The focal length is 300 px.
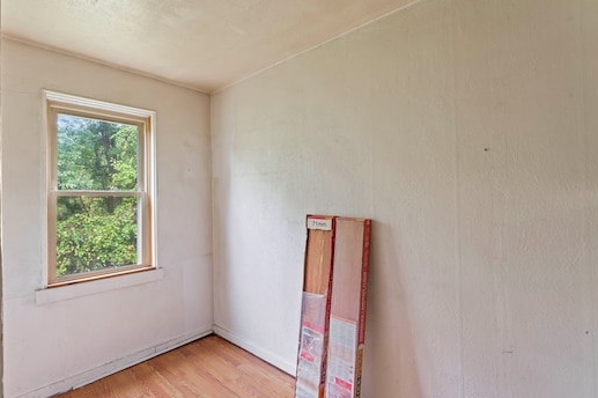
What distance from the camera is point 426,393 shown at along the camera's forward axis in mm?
1723

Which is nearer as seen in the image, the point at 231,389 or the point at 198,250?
the point at 231,389

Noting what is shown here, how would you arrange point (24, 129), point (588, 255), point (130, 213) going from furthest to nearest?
point (130, 213)
point (24, 129)
point (588, 255)

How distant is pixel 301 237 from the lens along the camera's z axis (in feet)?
7.82

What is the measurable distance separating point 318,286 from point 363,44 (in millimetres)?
1654

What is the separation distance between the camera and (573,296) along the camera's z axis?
52.0 inches

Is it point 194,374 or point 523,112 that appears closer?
point 523,112

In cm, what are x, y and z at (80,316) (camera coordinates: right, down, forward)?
(-169, 91, 236)

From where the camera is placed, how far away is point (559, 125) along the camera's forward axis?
1.34 meters

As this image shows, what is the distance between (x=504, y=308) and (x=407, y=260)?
1.64 feet

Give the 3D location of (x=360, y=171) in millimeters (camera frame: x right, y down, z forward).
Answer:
(402, -179, 2002)

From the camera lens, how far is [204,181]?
3144 mm

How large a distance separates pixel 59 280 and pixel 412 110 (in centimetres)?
277

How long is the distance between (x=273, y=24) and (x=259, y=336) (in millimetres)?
2480

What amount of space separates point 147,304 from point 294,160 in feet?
6.03

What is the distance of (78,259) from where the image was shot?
95.0 inches

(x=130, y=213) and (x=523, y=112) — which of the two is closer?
(x=523, y=112)

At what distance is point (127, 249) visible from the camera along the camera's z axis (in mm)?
2699

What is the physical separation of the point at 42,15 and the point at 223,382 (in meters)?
2.74

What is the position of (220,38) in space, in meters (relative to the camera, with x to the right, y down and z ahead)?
(-0.55, -1.12, 2.12)

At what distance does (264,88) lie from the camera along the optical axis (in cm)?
263

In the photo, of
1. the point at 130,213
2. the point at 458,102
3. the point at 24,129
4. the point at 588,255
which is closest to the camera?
the point at 588,255

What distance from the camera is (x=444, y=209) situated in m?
1.65
